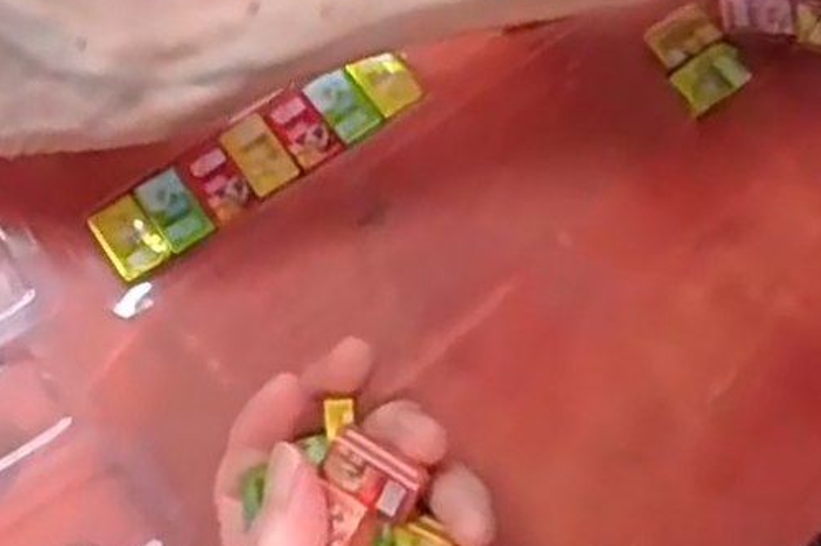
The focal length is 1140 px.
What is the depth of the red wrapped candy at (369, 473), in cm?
29.6
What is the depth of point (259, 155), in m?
0.376
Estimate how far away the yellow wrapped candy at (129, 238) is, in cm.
36.8
